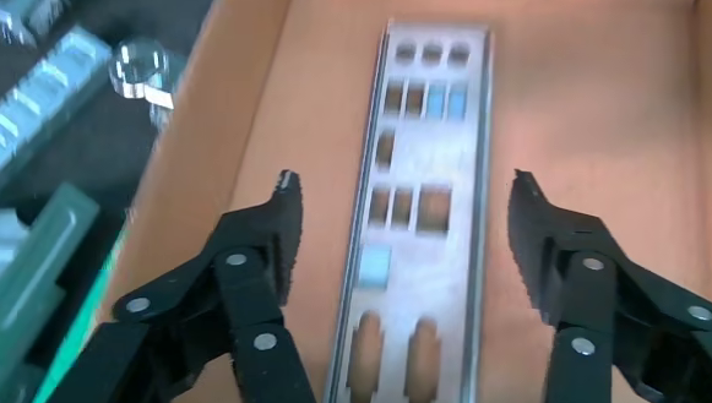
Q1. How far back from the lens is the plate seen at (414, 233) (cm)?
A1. ~24.1 centimetres

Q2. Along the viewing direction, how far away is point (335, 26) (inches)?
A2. ~11.5 inches

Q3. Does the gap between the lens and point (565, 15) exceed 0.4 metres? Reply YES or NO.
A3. NO

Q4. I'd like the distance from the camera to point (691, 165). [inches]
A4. ~9.2 inches

